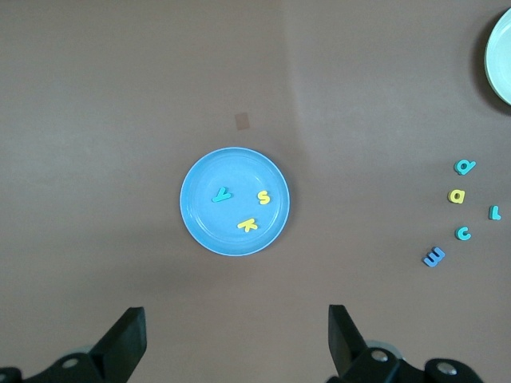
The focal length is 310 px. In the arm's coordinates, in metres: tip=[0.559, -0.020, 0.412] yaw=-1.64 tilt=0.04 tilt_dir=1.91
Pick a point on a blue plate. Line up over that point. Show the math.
Blue plate: at (235, 191)
Where the gripper would land: (259, 205)
Error right in the image ~ -0.045 m
Error up in the image ~ 0.027 m
Image right, in the arm's axes = (cos(yaw), sin(yaw)) = (cos(-1.64), sin(-1.64)) = (-0.069, -0.998)
Image up, in the arm's axes = (-sin(yaw), cos(yaw)) = (0.998, -0.069)
Move = error right * image right + error up * image up = -0.045 * (-0.069, -0.998) + 0.027 * (0.998, -0.069) = (0.030, 0.043) m
Goal = tip + move = (0.559, -0.020) + (0.030, 0.043) = (0.589, 0.023) m
Length of the move = sqrt(0.030**2 + 0.043**2) = 0.052 m
Lined up already (within 0.02 m)? 0.052 >= 0.02, so no
